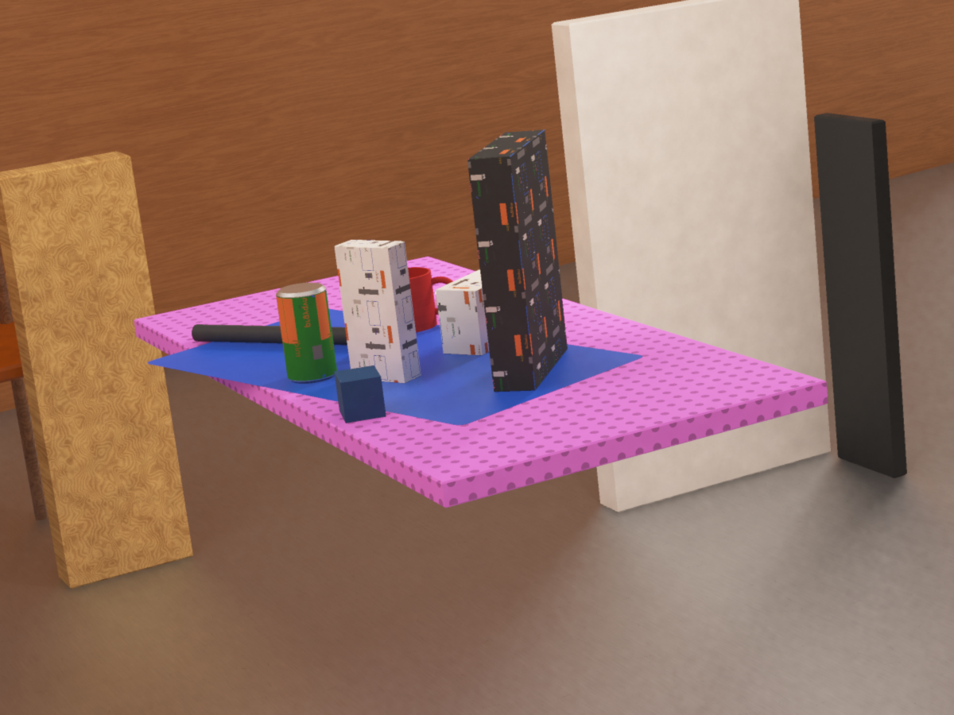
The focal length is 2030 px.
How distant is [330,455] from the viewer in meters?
4.835

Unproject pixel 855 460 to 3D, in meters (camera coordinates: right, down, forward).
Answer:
(0.807, 0.219, 4.335)

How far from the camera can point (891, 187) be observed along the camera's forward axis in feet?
23.602

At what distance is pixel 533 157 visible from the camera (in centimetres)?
253.9

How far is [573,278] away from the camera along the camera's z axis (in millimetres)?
6370

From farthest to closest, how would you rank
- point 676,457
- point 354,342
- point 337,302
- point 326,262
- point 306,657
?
point 326,262 → point 676,457 → point 306,657 → point 337,302 → point 354,342

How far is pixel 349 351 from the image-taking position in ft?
8.672

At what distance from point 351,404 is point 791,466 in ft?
6.889

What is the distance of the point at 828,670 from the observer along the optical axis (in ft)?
10.998

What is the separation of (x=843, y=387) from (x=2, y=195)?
1.778 metres

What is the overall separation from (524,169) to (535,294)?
155mm

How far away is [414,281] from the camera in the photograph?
2846mm

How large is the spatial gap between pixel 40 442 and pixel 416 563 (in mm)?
796

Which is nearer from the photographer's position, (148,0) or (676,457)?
(676,457)

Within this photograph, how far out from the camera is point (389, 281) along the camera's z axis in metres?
2.572

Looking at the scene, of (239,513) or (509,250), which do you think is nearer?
(509,250)

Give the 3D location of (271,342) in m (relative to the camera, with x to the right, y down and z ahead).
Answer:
(-0.291, -0.022, 2.884)
